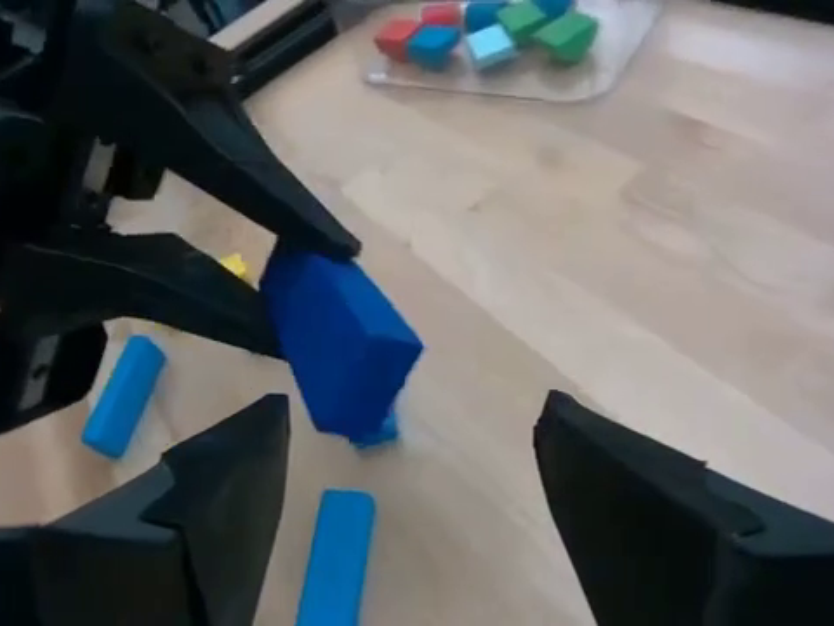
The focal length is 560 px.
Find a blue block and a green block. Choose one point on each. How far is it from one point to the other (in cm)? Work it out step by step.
Blue block: pixel (125, 397), depth ≈ 35.4 cm
Green block: pixel (565, 37), depth ≈ 41.2 cm
Offset in the image plane ≈ 39.5 cm
Depth offset = 41.2 − 35.4 = 5.8 cm
Straight-line distance = √(offset in the image plane² + depth offset²) = √(39.5² + 5.8²) = 39.9 cm
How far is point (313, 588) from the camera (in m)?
0.250
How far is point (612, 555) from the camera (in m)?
0.079
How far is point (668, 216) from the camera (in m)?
0.319
